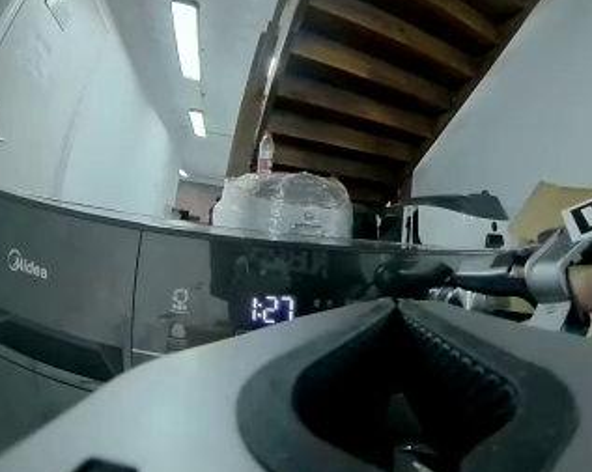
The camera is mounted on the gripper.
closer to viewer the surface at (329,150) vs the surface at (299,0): the surface at (299,0)
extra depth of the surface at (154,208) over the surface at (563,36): 130.1 inches
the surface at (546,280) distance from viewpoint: 5.6 inches
